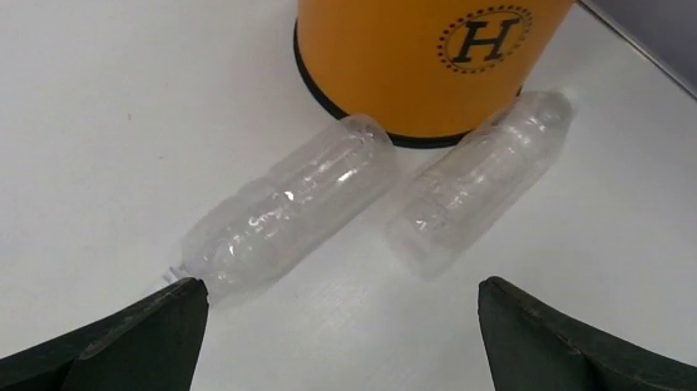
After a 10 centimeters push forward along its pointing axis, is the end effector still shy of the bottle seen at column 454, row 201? Yes.
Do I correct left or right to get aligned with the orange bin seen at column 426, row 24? Right.
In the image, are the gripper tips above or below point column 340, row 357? Above.
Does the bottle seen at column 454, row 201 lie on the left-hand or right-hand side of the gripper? Right.
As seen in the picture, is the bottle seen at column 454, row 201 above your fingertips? Yes.
